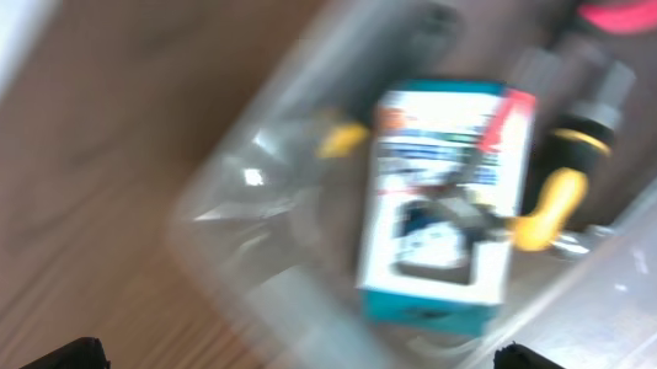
With sorted(objs, key=lambda o: -o.x), would the box at <434, 269> appear before or after a detection at the image's centre column? -> before
If the box at <434, 269> were pushed to the right in the image, would it end up nearer the photo's centre? -> no
